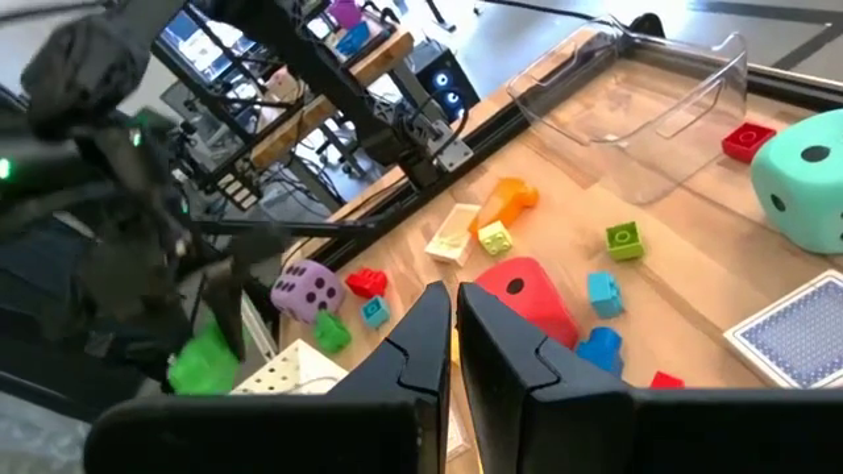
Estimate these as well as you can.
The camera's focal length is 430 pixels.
**Question:** Which side of centre would the playing card at [788, 340] appear on in a copy of this photo wrongly mirrored left-to-right twice, left or right?
A: right
B: left
**Answer:** A

**Question:** If the light blue block at [603, 290] is struck on the side facing toward the playing card at [788, 340], which way does it get knocked from the camera's view, left or right?
A: left
B: right
**Answer:** A

